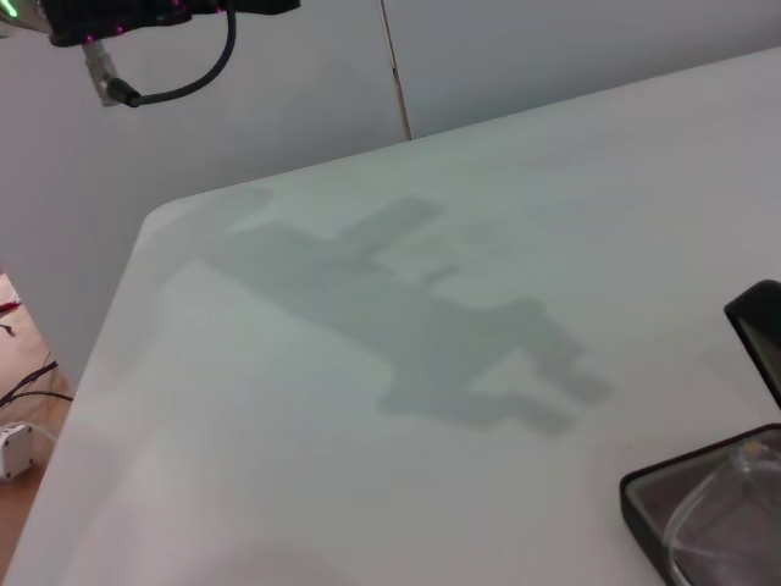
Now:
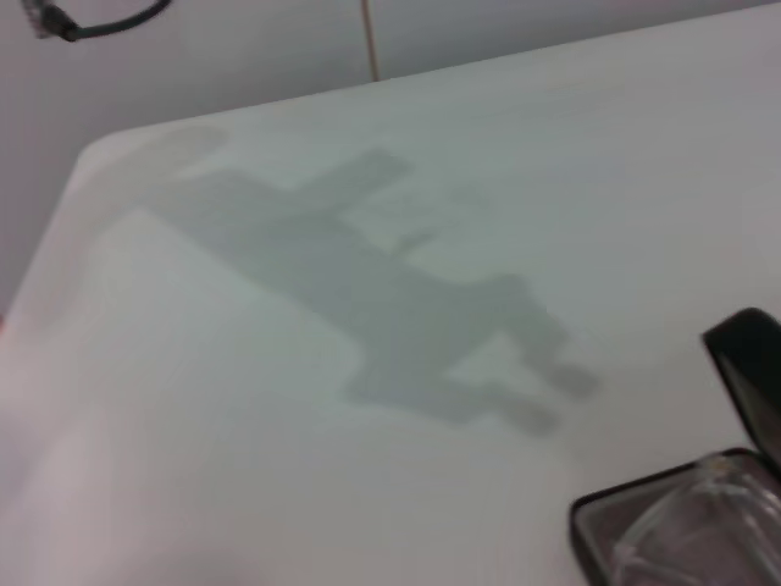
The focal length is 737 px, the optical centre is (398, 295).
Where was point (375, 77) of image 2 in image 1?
[408, 137]
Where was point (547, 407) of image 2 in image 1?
[589, 404]
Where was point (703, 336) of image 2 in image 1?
[724, 309]
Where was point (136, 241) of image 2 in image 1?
[200, 287]
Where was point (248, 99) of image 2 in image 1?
[294, 162]
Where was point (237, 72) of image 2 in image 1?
[284, 138]
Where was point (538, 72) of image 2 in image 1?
[563, 121]
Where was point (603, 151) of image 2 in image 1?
[628, 184]
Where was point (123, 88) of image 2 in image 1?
[182, 158]
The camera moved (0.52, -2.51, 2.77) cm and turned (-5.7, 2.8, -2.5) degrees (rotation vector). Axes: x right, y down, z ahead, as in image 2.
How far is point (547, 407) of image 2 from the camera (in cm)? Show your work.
Same point in image 1: (589, 404)
Lens distortion: small
Corrected for the turn = (589, 404) rotated by (5.7, -2.8, 2.5) degrees = (546, 336)
Shift in y = 336 - 407 = -71 px
Pixels from centre = 336 - 295 = 41 px
Depth = (focal length * move down - pixels from centre * move ahead) / shift = (737 * (-2.51) - 41 * 2.77) / (-71) = (-1849.87 - 113.57) / (-71) = -1963.44 / (-71) = 27.7 cm
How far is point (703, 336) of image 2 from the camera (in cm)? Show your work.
Same point in image 1: (724, 309)
Lens distortion: small
Corrected for the turn = (724, 309) rotated by (5.7, -2.8, 2.5) degrees = (683, 249)
Shift in y = 249 - 336 = -87 px
Pixels from centre = 249 - 295 = -46 px
Depth = (focal length * move down - pixels from centre * move ahead) / shift = (737 * (-2.51) - (-46) * 2.77) / (-87) = (-1849.87 - (-127.42)) / (-87) = -1722.45 / (-87) = 19.8 cm
